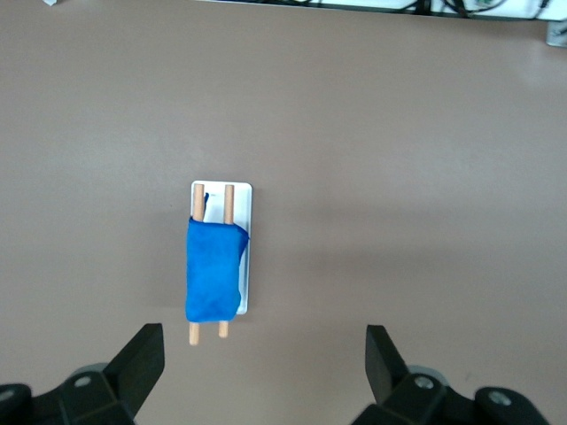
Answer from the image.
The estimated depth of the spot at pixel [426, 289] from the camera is six hundred fifty-nine millimetres.
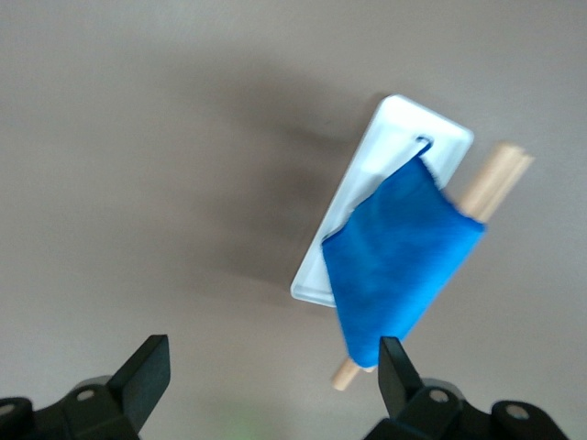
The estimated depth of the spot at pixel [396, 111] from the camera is three hundred thirty-nine millimetres.
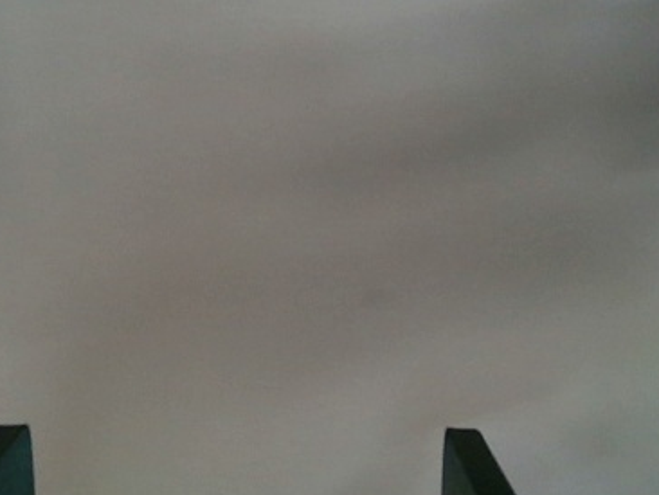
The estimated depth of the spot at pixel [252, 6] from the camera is five hundred seventy-seven millimetres.
